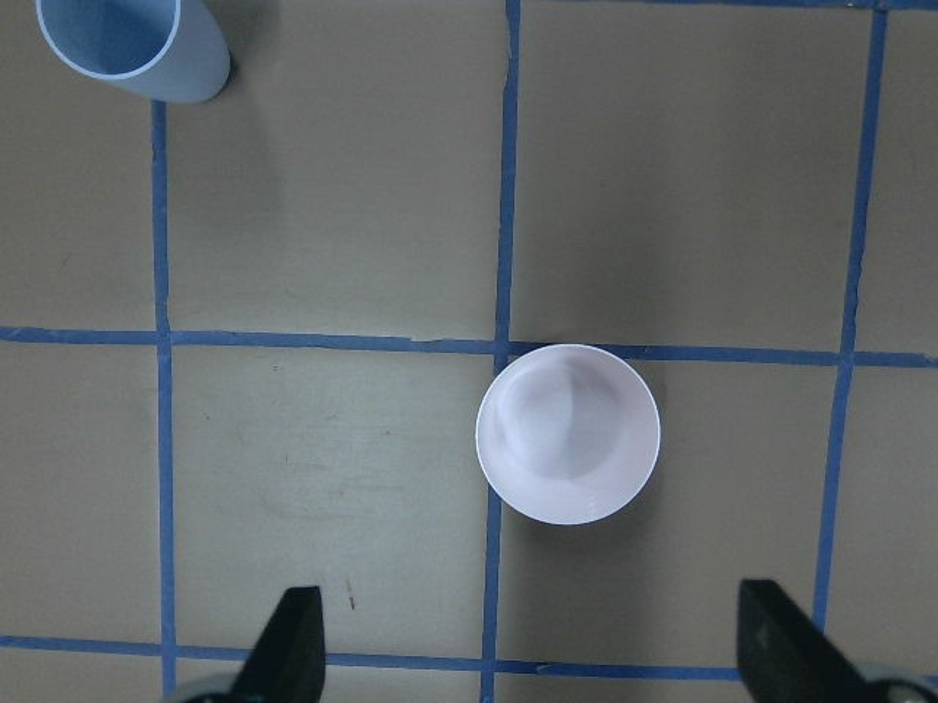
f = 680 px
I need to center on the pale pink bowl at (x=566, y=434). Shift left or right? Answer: right
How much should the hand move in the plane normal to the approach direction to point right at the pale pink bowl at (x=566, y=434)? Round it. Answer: right by 0.05 meters, down by 0.04 meters
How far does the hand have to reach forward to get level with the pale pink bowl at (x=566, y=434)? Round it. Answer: 0.32 meters
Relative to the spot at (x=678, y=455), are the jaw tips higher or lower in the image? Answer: lower
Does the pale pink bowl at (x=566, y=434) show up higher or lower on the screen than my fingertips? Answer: higher
